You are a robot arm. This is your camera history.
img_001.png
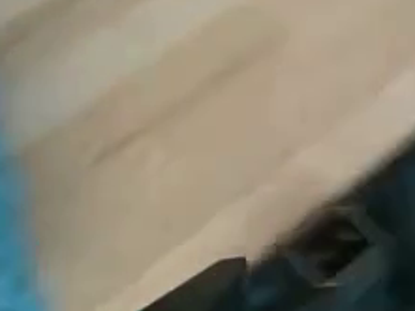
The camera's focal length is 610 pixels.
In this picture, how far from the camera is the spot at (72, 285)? That's 317 mm.
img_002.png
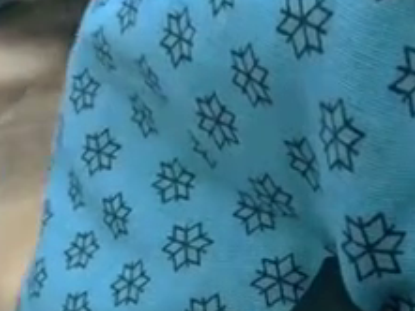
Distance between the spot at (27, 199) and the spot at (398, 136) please Just about 527 mm.
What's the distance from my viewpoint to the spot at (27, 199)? It's roughly 574 mm from the lens.
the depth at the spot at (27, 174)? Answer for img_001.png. It's about 285 mm away.
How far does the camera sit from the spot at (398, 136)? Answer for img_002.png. Approximately 79 mm.
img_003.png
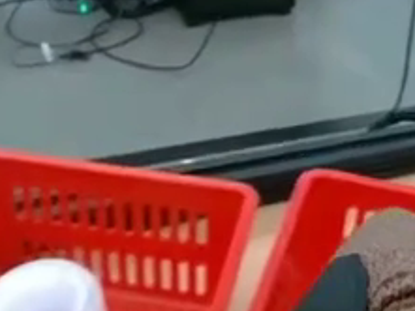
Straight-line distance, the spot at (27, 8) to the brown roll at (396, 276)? Best guess: 2458 mm.
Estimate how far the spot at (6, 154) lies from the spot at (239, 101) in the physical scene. Approximately 1670 mm.
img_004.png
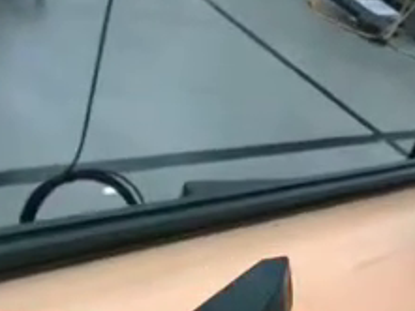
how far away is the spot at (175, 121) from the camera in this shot Close to 2297 mm.
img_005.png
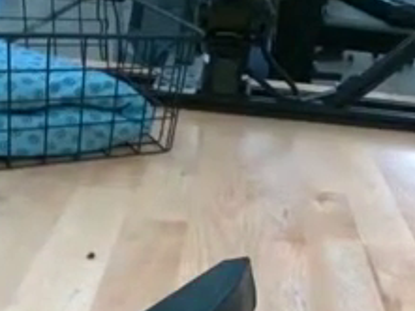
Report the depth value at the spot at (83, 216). I'd estimate 488 mm.
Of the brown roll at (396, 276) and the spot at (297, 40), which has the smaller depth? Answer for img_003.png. Going with the brown roll at (396, 276).
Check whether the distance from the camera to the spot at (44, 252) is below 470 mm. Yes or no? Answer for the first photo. yes
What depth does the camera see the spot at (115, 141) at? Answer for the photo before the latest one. Maybe 2066 mm.
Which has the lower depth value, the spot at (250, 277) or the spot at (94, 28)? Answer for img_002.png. The spot at (250, 277) is closer.
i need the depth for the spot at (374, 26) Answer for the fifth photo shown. Roughly 1135 mm.
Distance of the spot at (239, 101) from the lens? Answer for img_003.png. The spot at (239, 101) sits about 1888 mm away.
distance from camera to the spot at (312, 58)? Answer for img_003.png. Its depth is about 2085 mm.
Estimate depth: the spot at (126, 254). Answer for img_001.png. The camera is 320 mm from the spot at (126, 254).
